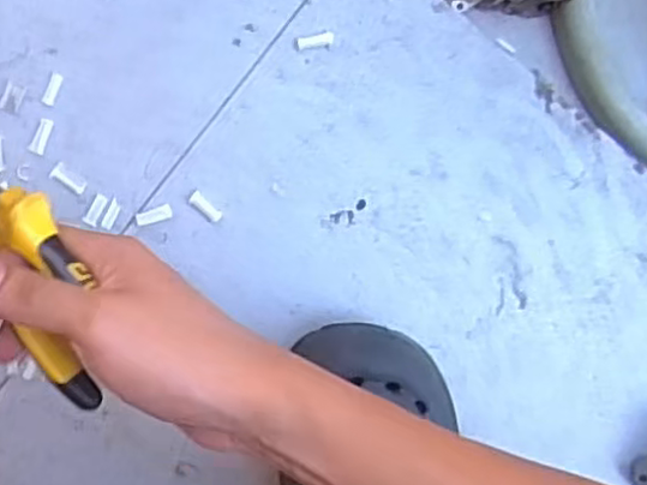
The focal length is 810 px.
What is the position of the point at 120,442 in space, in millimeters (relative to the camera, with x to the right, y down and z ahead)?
(-131, 128, 521)

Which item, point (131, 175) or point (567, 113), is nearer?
point (131, 175)

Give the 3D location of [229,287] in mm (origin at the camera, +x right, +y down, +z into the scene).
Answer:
(-61, 29, 522)

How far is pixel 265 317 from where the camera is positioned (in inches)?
20.83

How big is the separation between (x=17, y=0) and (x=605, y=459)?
49.3 cm

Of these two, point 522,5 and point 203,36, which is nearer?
point 203,36

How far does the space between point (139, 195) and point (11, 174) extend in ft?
0.27

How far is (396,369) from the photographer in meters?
0.49

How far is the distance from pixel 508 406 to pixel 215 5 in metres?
0.33

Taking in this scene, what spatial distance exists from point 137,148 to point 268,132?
85mm

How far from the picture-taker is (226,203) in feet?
1.69

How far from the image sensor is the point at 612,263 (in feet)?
1.88

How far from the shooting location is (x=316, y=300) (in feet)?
1.76

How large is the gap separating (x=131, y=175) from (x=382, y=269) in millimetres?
175

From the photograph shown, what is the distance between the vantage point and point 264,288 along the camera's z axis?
0.53m

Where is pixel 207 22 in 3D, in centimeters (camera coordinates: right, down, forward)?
(-7.4, -14.1, 50.2)

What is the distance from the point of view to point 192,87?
19.89 inches

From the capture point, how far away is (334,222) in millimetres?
532

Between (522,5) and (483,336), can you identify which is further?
(522,5)

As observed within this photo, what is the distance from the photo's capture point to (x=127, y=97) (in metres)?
0.50

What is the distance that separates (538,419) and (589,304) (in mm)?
85

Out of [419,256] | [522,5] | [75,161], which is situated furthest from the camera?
[522,5]

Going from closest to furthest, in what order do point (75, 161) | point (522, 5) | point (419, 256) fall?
point (75, 161), point (419, 256), point (522, 5)
